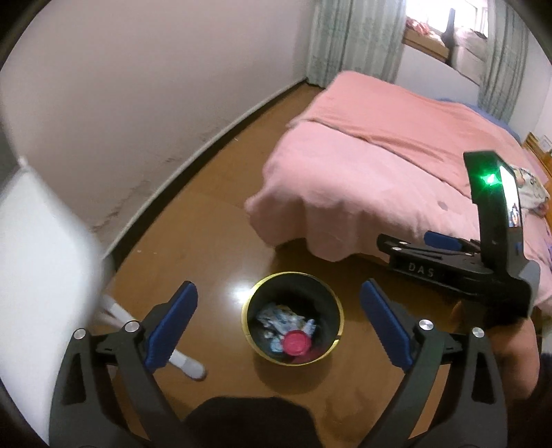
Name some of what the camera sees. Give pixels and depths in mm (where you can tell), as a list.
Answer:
- wooden floor [207, 223]: 945 mm
- curtains [354, 44]

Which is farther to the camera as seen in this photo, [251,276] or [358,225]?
[251,276]

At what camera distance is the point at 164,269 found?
2.560 ft

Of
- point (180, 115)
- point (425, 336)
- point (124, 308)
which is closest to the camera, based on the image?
point (425, 336)

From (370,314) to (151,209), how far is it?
1.015 meters

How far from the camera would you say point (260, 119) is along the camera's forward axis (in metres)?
1.621

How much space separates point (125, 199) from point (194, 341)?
626 millimetres

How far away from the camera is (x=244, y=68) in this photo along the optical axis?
44.16 inches

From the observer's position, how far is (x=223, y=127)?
4.046ft

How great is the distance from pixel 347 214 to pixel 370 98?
1037mm

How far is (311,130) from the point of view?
66.5 cm

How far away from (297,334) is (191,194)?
0.844 metres

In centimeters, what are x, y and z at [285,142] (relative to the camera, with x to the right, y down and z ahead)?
(2.8, -25.0, 62.1)

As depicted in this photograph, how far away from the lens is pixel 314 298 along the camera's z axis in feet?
1.995

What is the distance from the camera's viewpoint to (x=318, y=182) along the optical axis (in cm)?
47.9

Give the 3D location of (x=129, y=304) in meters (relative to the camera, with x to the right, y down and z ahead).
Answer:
(-0.597, 0.331, 0.666)

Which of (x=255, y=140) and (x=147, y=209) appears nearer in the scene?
(x=147, y=209)

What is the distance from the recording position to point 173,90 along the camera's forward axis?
718 millimetres
